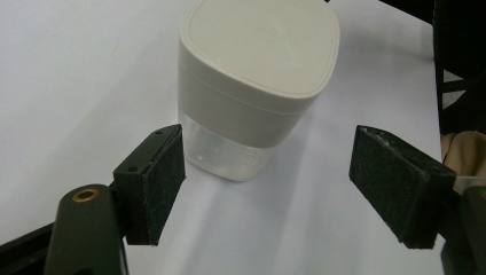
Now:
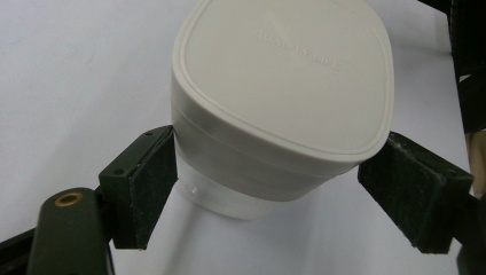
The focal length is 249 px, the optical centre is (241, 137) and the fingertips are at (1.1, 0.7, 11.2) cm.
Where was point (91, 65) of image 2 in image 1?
[115, 55]
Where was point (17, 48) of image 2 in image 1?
[58, 39]
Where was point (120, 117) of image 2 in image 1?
[136, 97]
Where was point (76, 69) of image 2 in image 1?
[103, 57]
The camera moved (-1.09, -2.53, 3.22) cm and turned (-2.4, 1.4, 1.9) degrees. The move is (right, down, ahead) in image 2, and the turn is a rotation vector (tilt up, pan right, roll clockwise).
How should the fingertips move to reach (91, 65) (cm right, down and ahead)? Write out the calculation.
Match in image 1: (115, 55)
Lens distortion: small
With the camera's turn undone = (115, 55) rotated by (2.4, -1.4, -1.9) degrees = (102, 47)
Disparity in y = 47 - 65 = -18 px
Pixels from centre = 47 - 137 = -90 px
Depth = (focal length * move down - pixels from centre * move ahead) / disparity = (249 * (-2.53) - (-90) * 3.22) / (-18) = (-629.97 - (-289.8)) / (-18) = -340.17 / (-18) = 18.9 cm
Right of the camera ~ -11.6 cm
Down from the camera ~ -5.5 cm
From the fingertips = (right, down, depth) - fingertips = (-11.6, -5.5, 18.9) - (1.1, 0.7, 11.2) = (-12.7, -6.2, 7.7) cm
Between the fingers? no
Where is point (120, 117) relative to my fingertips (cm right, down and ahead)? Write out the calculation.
Match in image 1: (136, 97)
Lens distortion: small
With the camera's turn undone = (136, 97) rotated by (2.4, -1.4, -1.9) degrees = (126, 89)
Disparity in y = 89 - 117 = -28 px
Pixels from centre = 89 - 137 = -48 px
Depth = (focal length * move down - pixels from centre * move ahead) / disparity = (249 * (-2.53) - (-48) * 3.22) / (-28) = (-629.97 - (-154.56)) / (-28) = -475.41 / (-28) = 17.0 cm
Right of the camera = (x - centre x) * depth / focal length = (120 - 241) * 17.0 / 249 = -8.3 cm
Down from the camera = (y - centre y) * depth / focal length = (117 - 137) * 17.0 / 249 = -1.4 cm
From the fingertips = (right, down, depth) - fingertips = (-8.3, -1.4, 17.0) - (1.1, 0.7, 11.2) = (-9.4, -2.1, 5.8) cm
Between the fingers? no
